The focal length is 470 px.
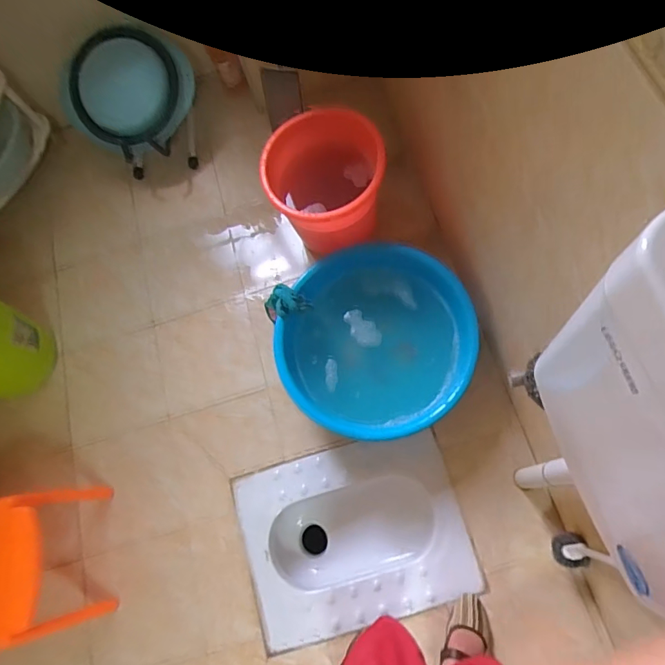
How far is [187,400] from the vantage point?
1.34 metres

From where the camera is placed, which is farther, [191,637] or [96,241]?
[96,241]

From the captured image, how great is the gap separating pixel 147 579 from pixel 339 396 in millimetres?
676

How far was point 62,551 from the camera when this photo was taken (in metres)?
1.18

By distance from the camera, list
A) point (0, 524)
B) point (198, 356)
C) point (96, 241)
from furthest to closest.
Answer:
point (96, 241) → point (198, 356) → point (0, 524)

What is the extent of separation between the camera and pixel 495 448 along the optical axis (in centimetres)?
119.6

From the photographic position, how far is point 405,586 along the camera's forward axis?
3.764ft

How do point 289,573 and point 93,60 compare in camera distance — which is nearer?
point 289,573

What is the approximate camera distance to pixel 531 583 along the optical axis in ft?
3.58

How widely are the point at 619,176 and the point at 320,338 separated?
32.16 inches

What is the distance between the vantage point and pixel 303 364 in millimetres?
1219

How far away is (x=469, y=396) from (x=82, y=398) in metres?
1.10

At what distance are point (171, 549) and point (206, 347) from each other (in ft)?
1.80

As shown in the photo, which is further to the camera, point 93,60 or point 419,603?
point 93,60

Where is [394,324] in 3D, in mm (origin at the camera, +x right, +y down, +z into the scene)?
(164, -21, 1248)

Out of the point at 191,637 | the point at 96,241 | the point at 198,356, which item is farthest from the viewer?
the point at 96,241

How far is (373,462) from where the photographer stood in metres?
1.28

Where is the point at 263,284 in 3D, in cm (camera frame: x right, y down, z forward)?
(-21.5, -14.9, 146.8)

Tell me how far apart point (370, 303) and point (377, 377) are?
202mm

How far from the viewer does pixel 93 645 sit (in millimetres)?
1166

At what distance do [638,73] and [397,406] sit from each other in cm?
85.4

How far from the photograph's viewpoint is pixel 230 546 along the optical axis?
4.004 feet

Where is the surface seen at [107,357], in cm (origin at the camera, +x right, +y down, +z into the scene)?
(-68.1, 7.5, 143.0)
